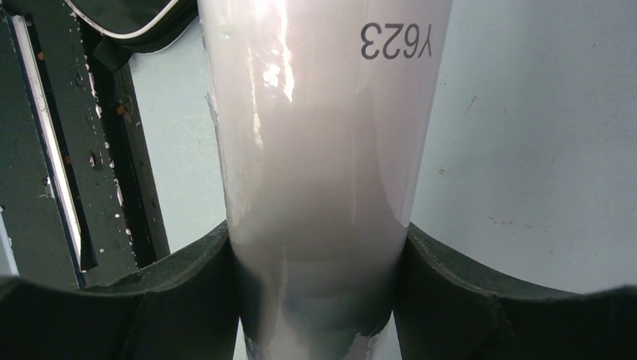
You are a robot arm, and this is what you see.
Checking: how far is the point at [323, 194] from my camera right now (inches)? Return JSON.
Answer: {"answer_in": 3}
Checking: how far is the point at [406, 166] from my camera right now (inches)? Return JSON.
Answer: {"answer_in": 3}
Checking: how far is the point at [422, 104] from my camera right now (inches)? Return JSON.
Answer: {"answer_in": 3}
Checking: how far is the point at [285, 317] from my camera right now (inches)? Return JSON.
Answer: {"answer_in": 4}
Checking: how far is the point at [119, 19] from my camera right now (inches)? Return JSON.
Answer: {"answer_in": 10}
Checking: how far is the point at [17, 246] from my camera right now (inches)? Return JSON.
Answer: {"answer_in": 12}
